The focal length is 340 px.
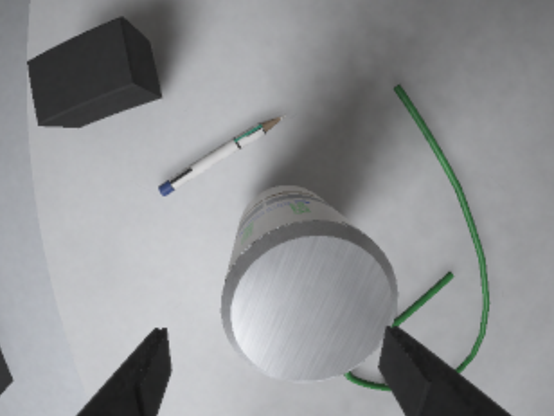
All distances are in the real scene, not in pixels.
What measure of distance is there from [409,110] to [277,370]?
18.8cm

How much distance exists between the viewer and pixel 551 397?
0.288 metres

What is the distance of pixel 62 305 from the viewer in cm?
23.3

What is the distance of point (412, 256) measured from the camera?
24.2 centimetres

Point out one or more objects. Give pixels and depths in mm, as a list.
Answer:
- block (94,76): 157 mm
- can (304,289): 112 mm
- pen (218,155): 214 mm

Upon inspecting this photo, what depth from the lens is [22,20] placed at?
0.843 meters

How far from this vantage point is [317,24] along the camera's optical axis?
21.0 centimetres

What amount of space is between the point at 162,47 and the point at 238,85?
0.059 metres

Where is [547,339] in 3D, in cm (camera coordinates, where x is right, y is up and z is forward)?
(29.8, -12.7, 26.9)

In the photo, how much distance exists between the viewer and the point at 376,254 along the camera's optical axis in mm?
112

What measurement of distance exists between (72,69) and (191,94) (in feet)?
0.264

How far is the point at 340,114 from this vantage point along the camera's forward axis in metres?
0.222

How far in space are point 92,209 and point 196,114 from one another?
0.102 meters

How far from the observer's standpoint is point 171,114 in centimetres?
21.6

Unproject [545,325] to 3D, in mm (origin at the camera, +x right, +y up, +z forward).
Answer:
(286, -108, 265)
